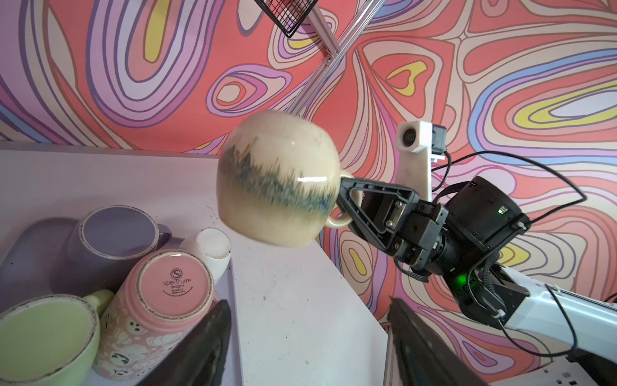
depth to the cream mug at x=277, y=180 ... 138 millimeters
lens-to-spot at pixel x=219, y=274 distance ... 315 millimeters
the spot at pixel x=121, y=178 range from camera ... 396 millimeters
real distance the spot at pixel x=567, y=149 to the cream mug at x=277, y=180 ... 734 millimeters
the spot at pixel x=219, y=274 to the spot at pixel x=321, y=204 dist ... 229 millimeters
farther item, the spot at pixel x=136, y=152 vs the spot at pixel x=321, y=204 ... the spot at pixel x=136, y=152
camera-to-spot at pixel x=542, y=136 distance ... 524 millimeters
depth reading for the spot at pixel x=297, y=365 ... 392 millimeters
